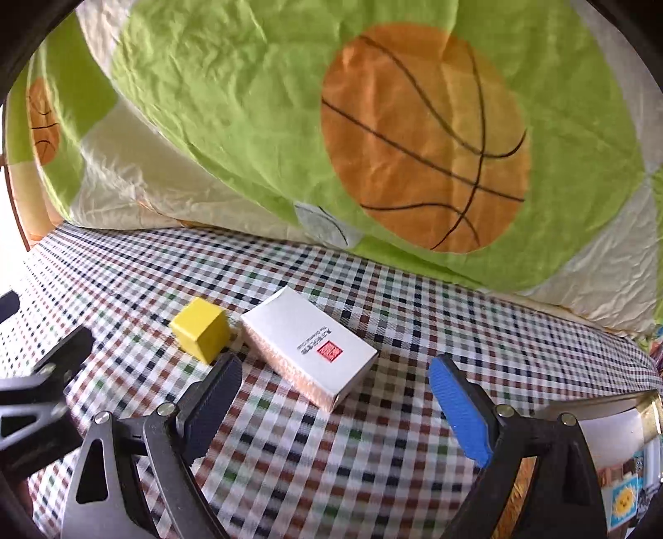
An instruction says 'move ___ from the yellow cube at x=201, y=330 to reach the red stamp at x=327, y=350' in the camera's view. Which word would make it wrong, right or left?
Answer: left
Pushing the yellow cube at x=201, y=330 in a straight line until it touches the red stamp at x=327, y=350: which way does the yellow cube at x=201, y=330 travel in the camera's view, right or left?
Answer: right
